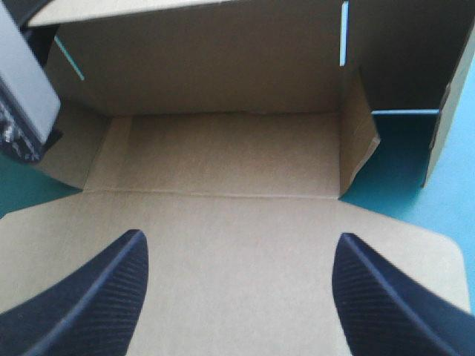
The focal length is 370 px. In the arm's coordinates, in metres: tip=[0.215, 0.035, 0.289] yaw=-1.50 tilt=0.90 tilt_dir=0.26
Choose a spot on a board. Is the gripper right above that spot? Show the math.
Board: pixel (231, 156)
Spot straight below the gripper: (294, 326)
Error right in the image ~ -0.057 m
Error up in the image ~ 0.167 m
Image right, in the arm's axes = (cos(yaw), sin(yaw)) = (cos(-1.50), sin(-1.50)) = (0.071, -0.997)
Image up, in the arm's axes = (-sin(yaw), cos(yaw)) = (0.997, 0.071)
Move = error right * image right + error up * image up = -0.057 * (0.071, -0.997) + 0.167 * (0.997, 0.071) = (0.162, 0.069) m
Goal = tip + move = (0.215, 0.035) + (0.162, 0.069) = (0.377, 0.104) m
Length of the move = sqrt(0.162**2 + 0.069**2) = 0.176 m
Lined up (within 0.02 m)? 0.176 >= 0.02, so no
